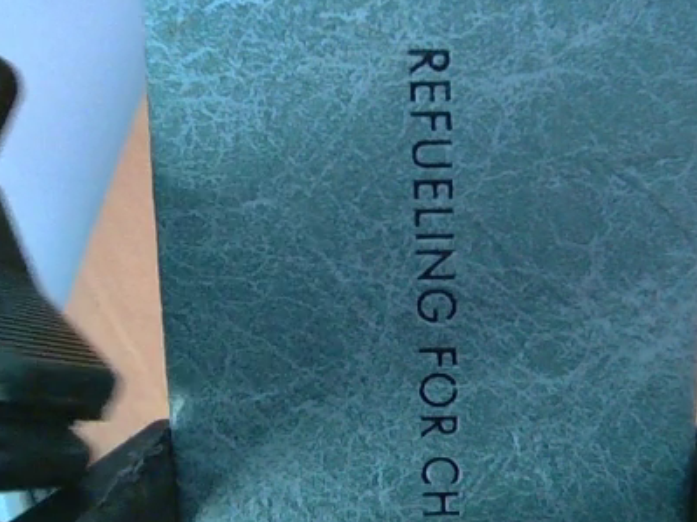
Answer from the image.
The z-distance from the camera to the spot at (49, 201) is 26 inches.
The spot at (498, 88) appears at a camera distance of 3 inches.
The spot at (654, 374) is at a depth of 3 inches.
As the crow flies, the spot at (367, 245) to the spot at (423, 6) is 1 inch.
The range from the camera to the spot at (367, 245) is 3 inches.
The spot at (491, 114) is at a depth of 3 inches.
